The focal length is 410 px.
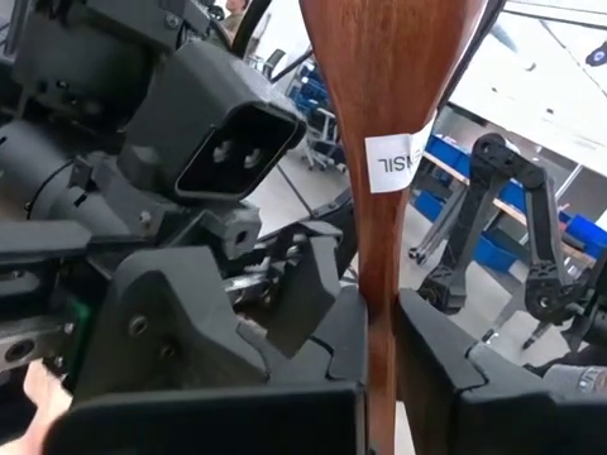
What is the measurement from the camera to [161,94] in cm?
15.4

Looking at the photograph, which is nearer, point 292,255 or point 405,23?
point 405,23

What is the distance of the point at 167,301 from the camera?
10.7cm

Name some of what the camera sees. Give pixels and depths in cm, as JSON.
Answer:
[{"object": "spoon", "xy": [380, 76], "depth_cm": 7.9}, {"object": "white paper label", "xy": [396, 161], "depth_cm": 8.5}]

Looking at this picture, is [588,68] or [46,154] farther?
[588,68]

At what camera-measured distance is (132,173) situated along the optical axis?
0.15 meters

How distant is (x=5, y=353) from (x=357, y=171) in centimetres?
8.9

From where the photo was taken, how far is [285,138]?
6.82 inches

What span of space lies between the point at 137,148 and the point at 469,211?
643mm

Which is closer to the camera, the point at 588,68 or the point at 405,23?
the point at 405,23

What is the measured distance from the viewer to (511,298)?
3.27 meters

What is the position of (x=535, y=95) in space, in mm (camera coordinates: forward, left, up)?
(4544, -2714, 1549)

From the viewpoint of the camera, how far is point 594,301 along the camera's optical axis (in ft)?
1.67

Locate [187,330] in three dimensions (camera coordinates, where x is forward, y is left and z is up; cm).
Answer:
(10.7, 2.9, -2.6)

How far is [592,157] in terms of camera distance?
4.15m

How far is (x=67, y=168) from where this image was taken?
0.547ft

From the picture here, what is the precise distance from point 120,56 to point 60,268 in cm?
10.3

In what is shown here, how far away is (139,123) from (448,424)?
14.6 centimetres
